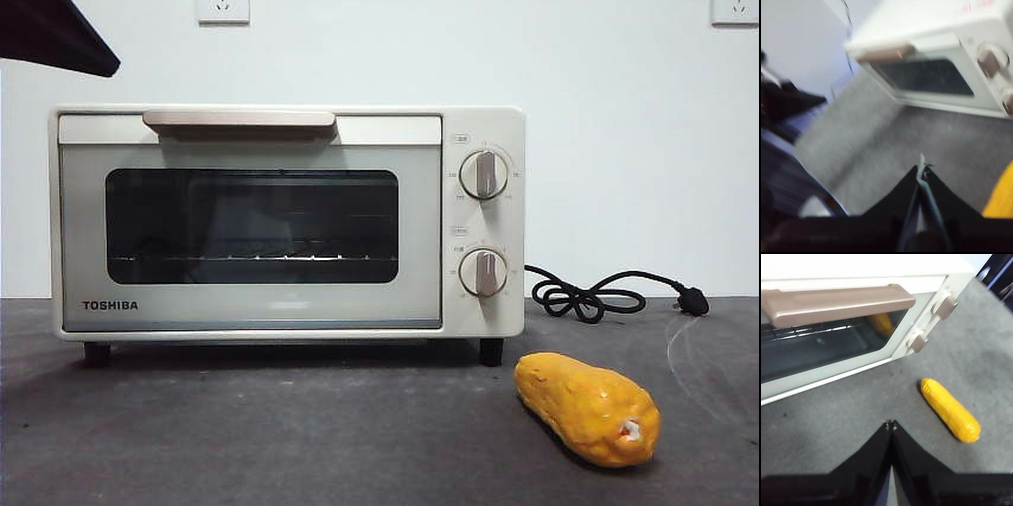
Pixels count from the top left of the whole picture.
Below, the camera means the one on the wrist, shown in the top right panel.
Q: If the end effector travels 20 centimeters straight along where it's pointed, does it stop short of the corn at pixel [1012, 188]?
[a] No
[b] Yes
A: a
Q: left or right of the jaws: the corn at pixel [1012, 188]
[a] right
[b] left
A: a
